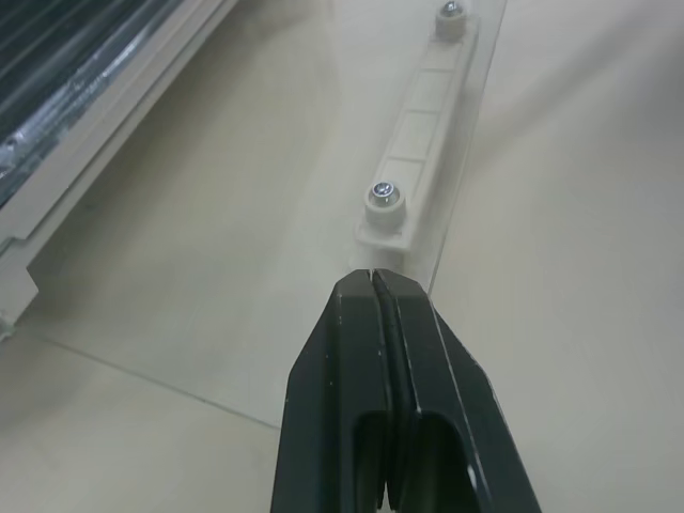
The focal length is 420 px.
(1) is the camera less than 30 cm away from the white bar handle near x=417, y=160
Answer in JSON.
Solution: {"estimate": true}
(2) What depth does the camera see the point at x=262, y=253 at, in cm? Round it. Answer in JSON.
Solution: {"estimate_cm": 17}
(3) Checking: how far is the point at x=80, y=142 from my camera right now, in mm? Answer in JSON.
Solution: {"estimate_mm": 145}
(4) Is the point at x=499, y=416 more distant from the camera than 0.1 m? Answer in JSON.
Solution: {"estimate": false}
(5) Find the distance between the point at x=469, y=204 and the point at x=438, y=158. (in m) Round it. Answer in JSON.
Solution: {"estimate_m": 0.03}
